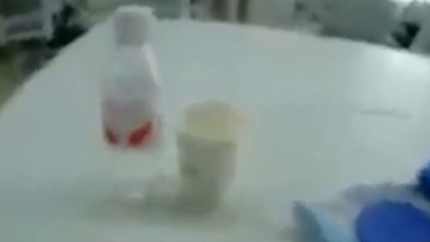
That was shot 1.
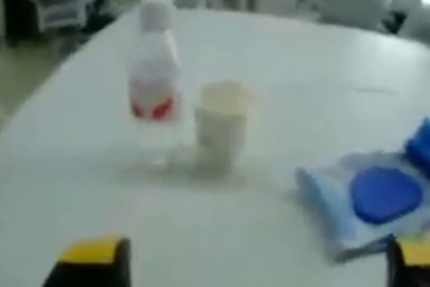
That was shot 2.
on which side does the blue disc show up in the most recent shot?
Right.

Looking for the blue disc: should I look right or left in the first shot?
Right.

